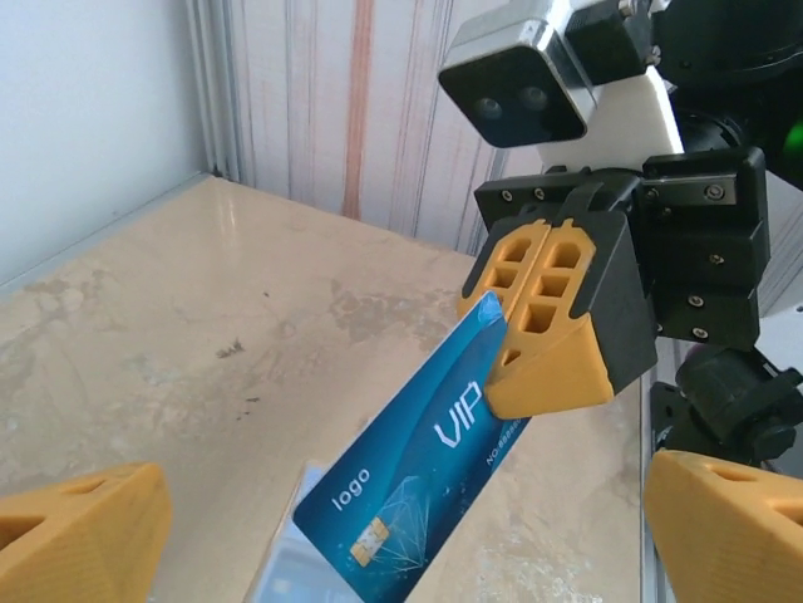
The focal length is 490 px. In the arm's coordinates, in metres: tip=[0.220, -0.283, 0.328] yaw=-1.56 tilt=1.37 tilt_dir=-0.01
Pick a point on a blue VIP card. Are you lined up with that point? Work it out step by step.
Blue VIP card: at (413, 491)
Going straight down, the gripper lands at: (379, 588)
Error right in the image ~ 0.008 m
Error up in the image ~ 0.021 m
Image right, in the arm's axes = (cos(yaw), sin(yaw)) = (cos(-1.56), sin(-1.56)) = (0.011, -1.000)
Image up, in the arm's axes = (-sin(yaw), cos(yaw)) = (1.000, 0.011)
Move = error right * image right + error up * image up = 0.008 * (0.011, -1.000) + 0.021 * (1.000, 0.011) = (0.021, -0.008) m
Goal = tip + move = (0.220, -0.283) + (0.021, -0.008) = (0.241, -0.291) m
Length of the move = sqrt(0.021**2 + (-0.008)**2) = 0.022 m
Lined up (within 0.02 m)? 0.022 >= 0.02, so no
